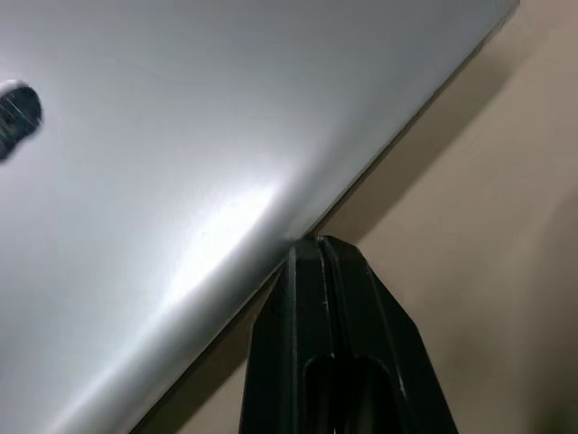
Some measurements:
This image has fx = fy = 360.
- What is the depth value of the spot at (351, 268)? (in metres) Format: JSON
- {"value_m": 0.074}
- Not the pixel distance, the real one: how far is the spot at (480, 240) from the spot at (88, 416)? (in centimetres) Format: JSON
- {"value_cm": 11.0}
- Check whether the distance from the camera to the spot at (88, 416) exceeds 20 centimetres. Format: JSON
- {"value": false}
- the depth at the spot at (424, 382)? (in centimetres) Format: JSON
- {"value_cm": 5.7}
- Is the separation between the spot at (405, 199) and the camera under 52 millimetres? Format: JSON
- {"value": false}
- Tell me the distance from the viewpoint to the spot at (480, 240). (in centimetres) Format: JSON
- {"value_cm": 10.3}
